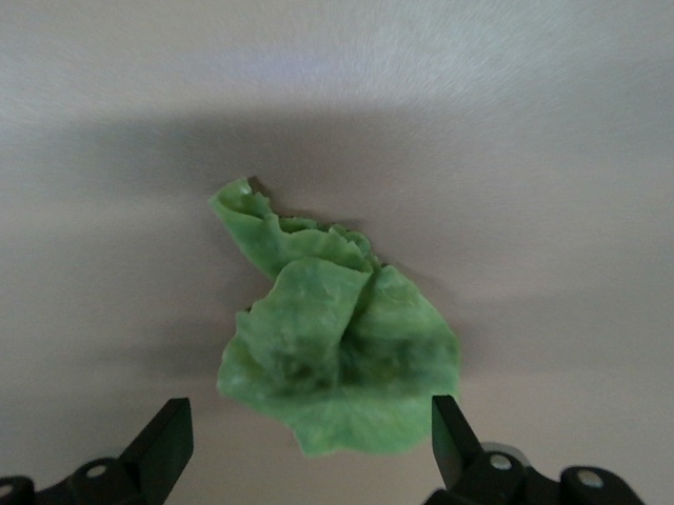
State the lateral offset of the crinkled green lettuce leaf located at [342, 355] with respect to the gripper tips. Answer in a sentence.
The side offset from the fingertips to the crinkled green lettuce leaf located at [342, 355] works out to 1.2cm to the right.

